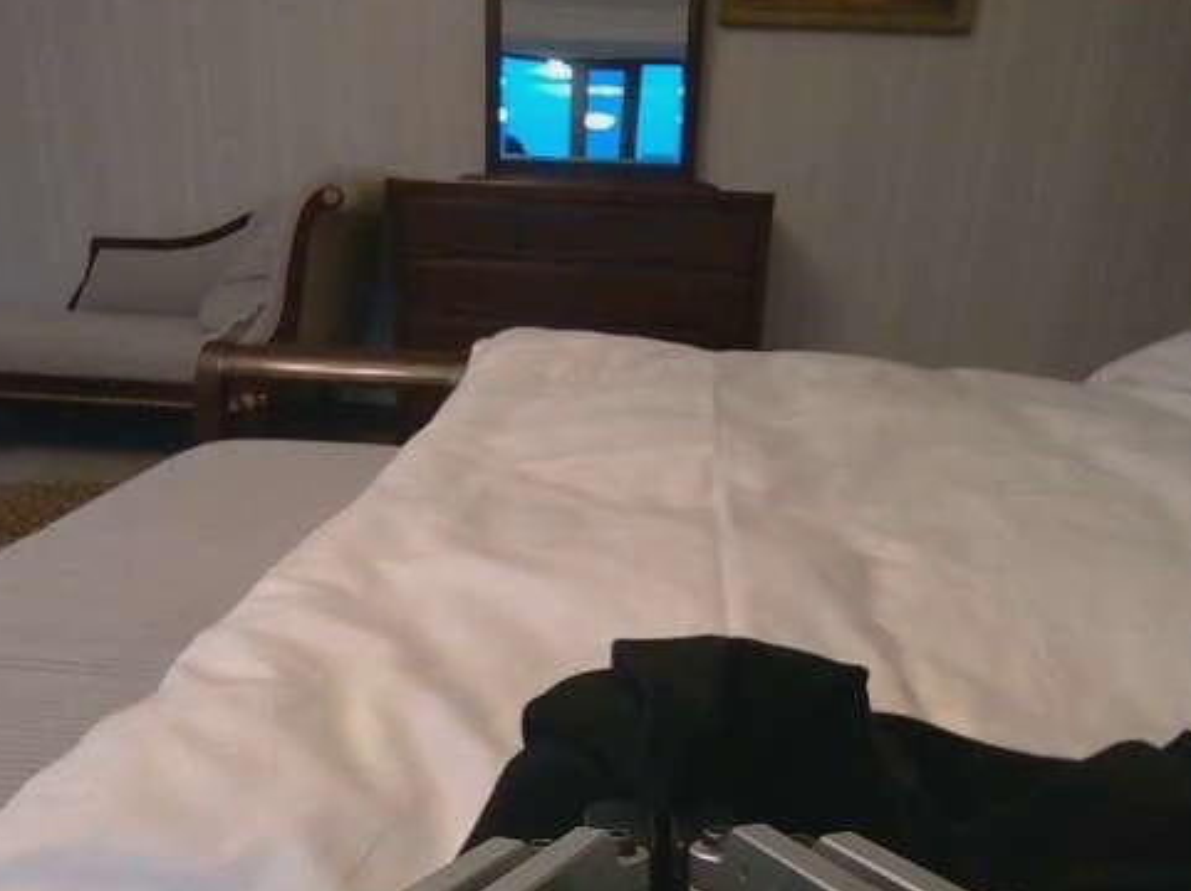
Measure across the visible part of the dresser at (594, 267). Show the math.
Actual size ≈ 109.3 cm
Endpoints: (393, 264), (764, 270)
Apparent size = √((764 − 393)² + (270 − 264)²) = 371 px
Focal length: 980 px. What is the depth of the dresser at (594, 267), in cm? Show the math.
Depth = focal length × actual size ÷ apparent size = 980 × 109.3 ÷ 371 = 288.7 cm
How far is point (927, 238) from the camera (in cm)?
321.7
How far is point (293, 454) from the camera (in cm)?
150.7
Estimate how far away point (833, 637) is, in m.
0.51
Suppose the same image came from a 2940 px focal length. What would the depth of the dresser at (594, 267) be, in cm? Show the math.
Depth = focal length × actual size ÷ apparent size = 2940 × 109.3 ÷ 371 = 866.2 cm
